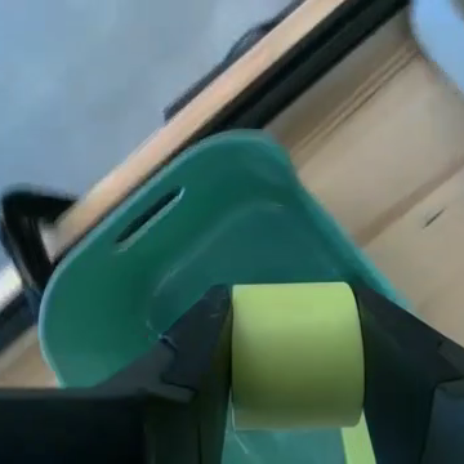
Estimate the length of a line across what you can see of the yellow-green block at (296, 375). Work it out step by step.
Actual size ≈ 3.0 cm
Edges: (295, 284), (298, 428)
Size in the image = sqrt((298 - 295)^2 + (428 - 284)^2) = 144 px
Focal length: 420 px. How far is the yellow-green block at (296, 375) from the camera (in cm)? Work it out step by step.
Depth = focal length * actual size / size in the image = 420 * 3.0 / 144 = 8.8 cm
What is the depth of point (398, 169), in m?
0.24
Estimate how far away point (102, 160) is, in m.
1.21
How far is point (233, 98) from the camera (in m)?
0.25
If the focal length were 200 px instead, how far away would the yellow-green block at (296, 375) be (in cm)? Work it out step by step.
Depth = focal length * actual size / size in the image = 200 * 3.0 / 144 = 4.2 cm
